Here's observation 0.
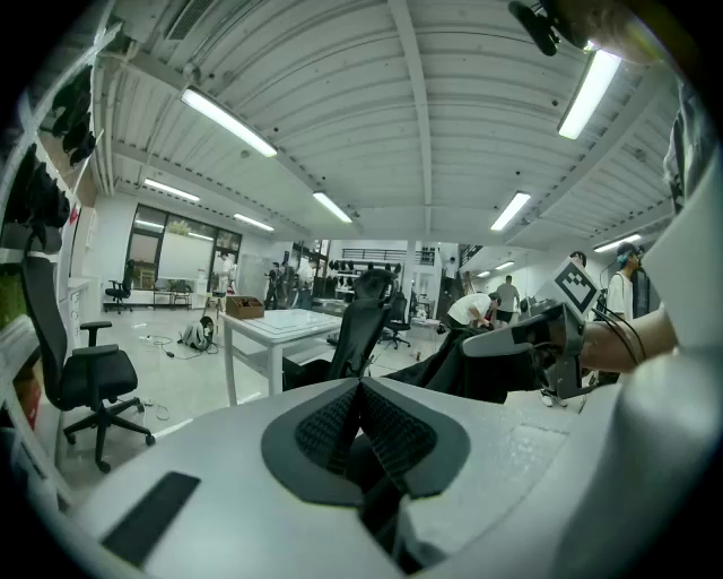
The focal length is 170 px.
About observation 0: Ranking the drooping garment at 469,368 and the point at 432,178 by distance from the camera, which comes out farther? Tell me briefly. That's the point at 432,178.
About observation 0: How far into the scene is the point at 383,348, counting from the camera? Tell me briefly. It's about 3.24 m away.
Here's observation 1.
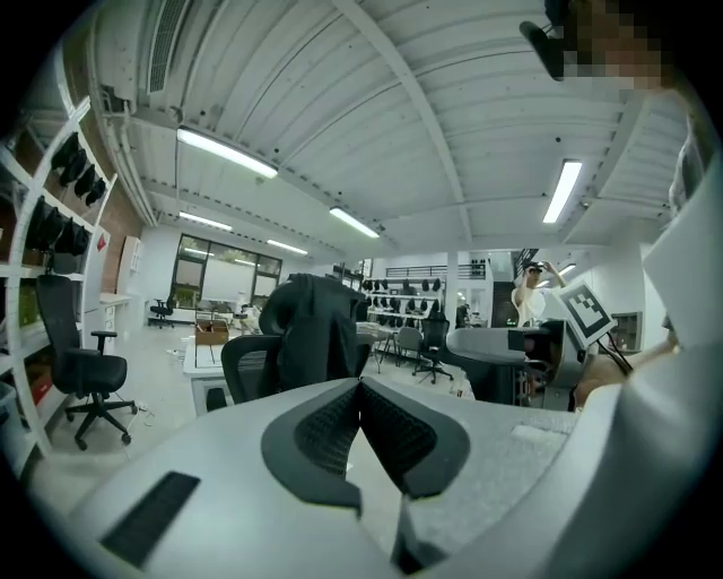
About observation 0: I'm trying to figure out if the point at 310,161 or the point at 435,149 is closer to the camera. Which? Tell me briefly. the point at 435,149
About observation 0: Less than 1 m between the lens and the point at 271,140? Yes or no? no
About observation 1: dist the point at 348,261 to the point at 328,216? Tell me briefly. My estimate is 1.92 m.
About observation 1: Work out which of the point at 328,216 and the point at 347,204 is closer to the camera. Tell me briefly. The point at 347,204 is in front.
